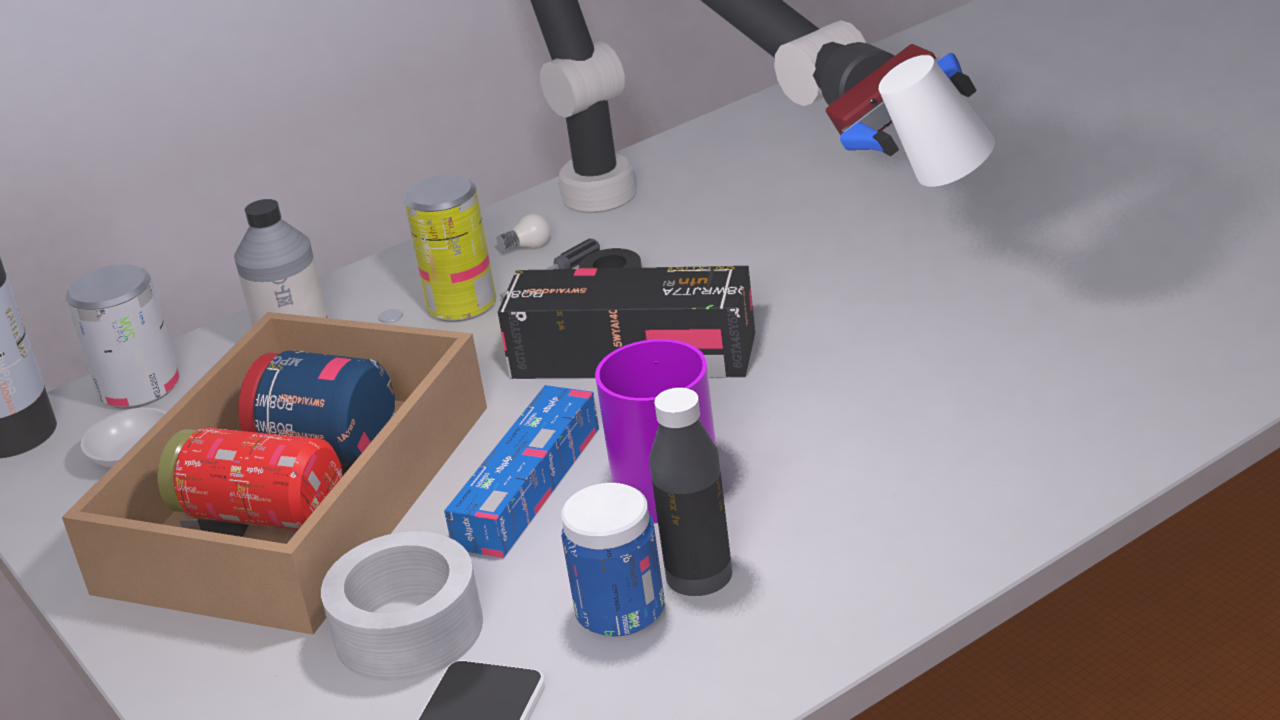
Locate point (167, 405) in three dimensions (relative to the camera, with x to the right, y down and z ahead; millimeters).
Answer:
(-419, 40, 1655)

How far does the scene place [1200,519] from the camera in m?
2.358

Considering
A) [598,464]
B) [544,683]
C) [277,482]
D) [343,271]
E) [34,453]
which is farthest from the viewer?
[343,271]

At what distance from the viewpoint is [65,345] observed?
80.54 inches

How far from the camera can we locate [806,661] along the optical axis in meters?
1.272

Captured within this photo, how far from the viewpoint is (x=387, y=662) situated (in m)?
1.297

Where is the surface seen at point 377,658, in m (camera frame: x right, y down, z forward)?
(-0.182, 0.207, 1.296)

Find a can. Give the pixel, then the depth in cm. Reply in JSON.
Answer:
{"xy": [123, 335], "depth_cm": 161.7}

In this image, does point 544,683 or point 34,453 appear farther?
point 34,453

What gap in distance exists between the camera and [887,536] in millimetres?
1377

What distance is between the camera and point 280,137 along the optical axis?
2.105 metres

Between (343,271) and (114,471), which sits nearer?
(114,471)

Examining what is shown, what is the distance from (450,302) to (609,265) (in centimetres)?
15.9

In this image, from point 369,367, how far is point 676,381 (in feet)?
0.832

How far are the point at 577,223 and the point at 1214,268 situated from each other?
2.001 ft

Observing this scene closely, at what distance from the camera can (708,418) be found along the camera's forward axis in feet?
4.603

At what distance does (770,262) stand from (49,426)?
66.6cm

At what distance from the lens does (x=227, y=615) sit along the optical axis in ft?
4.541
